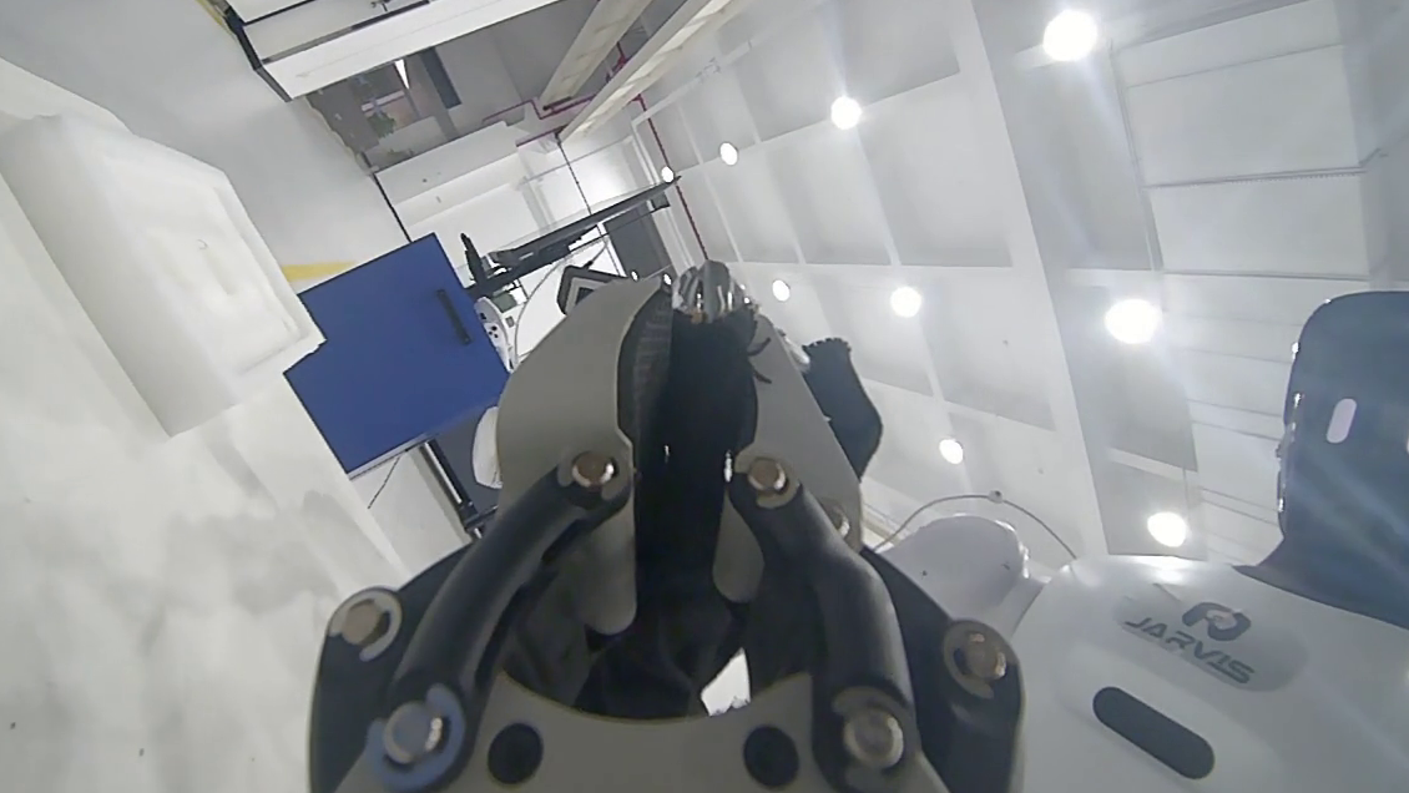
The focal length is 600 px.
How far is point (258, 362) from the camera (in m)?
0.45
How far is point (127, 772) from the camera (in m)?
0.21
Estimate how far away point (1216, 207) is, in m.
3.27
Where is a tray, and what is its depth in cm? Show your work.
Position in the image: (136, 253)
Opposite edges: (76, 118), (241, 381)
Size in the image = √((241 − 76)² + (381 − 118)²) = 310 px
Actual size ≈ 18.5 cm
Distance = focal length × actual size / size in the image = 600 × 18.5 / 310 = 35.8 cm
